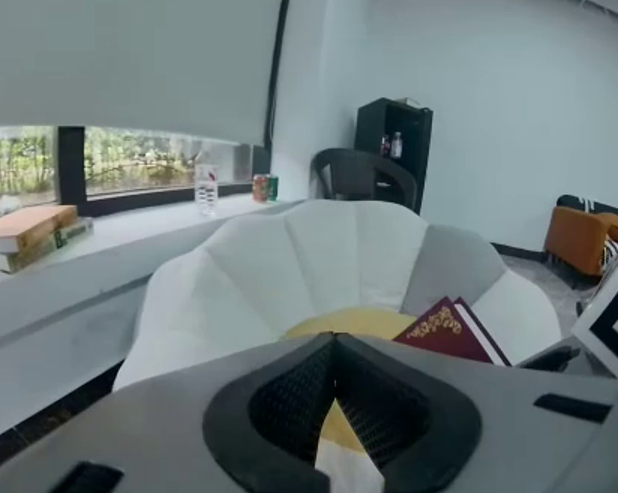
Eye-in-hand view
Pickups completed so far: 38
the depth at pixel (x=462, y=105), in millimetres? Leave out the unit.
1451
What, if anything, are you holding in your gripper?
Nothing
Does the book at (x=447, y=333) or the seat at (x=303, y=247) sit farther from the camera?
seat
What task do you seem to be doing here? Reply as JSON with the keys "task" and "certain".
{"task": "possibly picking up or placing the dark red book on the white padded chair", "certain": false}
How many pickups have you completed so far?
38 pickups
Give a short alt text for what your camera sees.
White petal-backed chair beside a window
